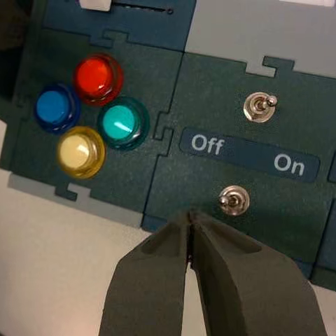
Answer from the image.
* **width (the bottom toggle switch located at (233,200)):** 18 mm
